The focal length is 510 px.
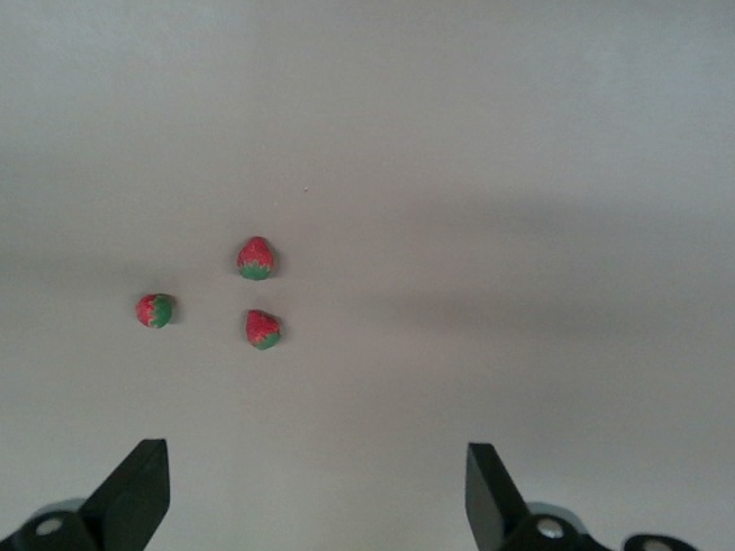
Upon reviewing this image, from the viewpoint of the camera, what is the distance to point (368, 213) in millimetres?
462

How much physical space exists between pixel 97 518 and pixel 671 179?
51.3cm

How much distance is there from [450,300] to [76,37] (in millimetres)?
396

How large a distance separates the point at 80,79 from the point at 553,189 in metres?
0.420

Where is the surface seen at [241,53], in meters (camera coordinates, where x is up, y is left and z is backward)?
(0.183, 0.104, -0.409)

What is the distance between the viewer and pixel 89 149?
42.8 cm

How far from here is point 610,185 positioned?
1.530 feet

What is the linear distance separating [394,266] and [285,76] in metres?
0.194

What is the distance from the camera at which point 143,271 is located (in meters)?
0.469

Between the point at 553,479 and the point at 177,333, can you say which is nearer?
the point at 177,333

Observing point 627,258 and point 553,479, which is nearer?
point 627,258

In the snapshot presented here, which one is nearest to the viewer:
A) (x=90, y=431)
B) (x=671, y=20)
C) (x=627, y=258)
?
(x=671, y=20)

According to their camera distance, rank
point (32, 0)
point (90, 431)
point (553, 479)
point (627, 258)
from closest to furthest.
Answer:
1. point (32, 0)
2. point (627, 258)
3. point (90, 431)
4. point (553, 479)

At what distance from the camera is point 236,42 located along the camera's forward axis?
406 millimetres

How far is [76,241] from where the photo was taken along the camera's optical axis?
455 mm

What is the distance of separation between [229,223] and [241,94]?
11.2cm

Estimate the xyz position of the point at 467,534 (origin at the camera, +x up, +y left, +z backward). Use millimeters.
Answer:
(-307, -118, -602)

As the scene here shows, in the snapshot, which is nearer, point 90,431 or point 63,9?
point 63,9

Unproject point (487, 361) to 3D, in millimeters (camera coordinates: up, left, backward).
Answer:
(-88, -122, -523)

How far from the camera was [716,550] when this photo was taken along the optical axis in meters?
0.631

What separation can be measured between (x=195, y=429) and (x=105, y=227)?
229 millimetres

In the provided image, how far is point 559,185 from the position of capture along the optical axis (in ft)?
1.520

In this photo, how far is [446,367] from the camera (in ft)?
1.712
